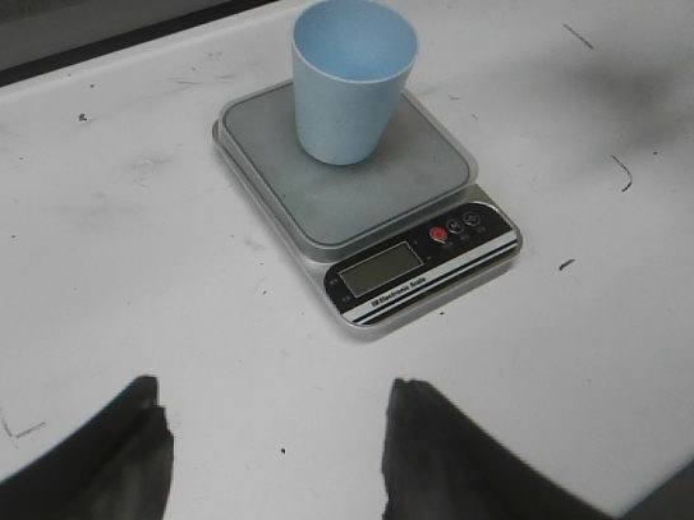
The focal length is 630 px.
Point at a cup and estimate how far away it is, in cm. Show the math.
Location: (354, 47)
Edge pixels: (294, 82), (404, 82)
Apparent size = 404 - 294 = 110 px
Physical size ~ 6.6 cm
Distance = focal length * physical size / apparent size = 630 * 6.6 / 110 = 37.8 cm
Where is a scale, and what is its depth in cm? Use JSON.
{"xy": [394, 233], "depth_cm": 41.8}
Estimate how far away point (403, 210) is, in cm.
41.4
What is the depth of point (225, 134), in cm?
44.1
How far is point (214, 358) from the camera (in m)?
0.387
